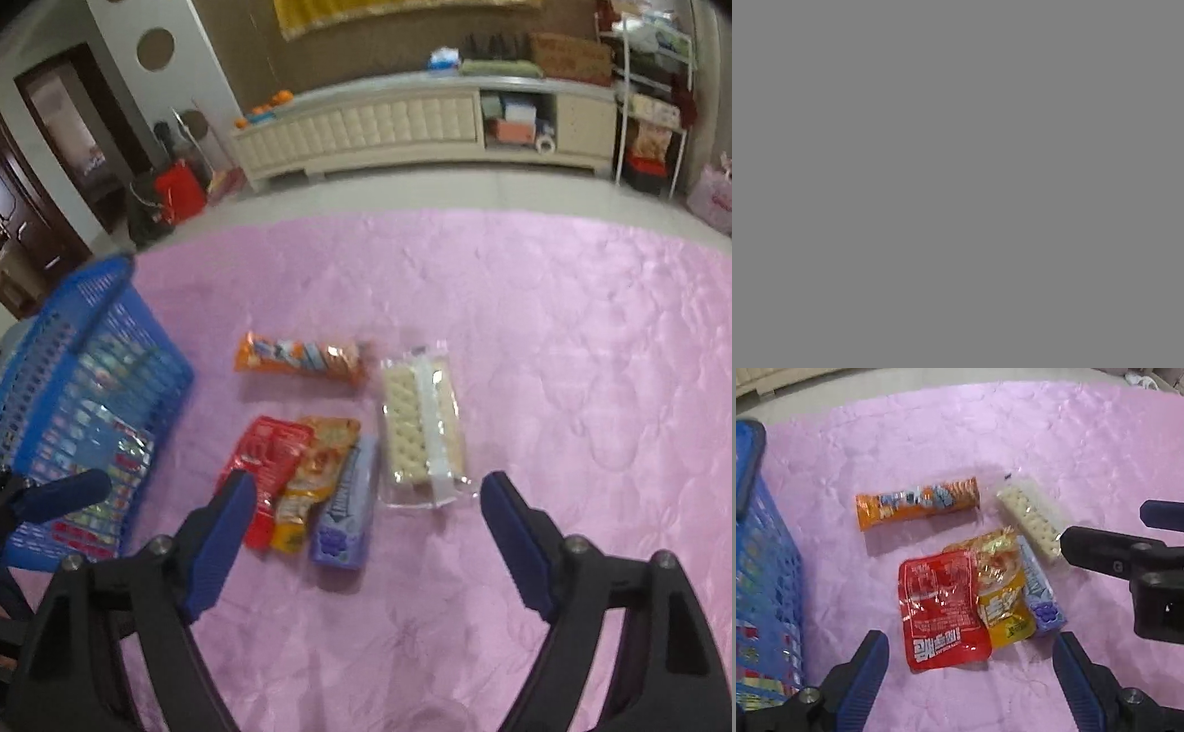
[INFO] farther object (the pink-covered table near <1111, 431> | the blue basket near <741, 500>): pink-covered table
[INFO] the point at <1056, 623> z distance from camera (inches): 8
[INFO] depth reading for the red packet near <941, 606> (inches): 8
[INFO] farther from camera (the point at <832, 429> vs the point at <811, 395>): point at <811, 395>
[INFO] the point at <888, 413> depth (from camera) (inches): 14
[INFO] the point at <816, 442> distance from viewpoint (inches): 13
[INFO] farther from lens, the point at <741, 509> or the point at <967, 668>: point at <967, 668>
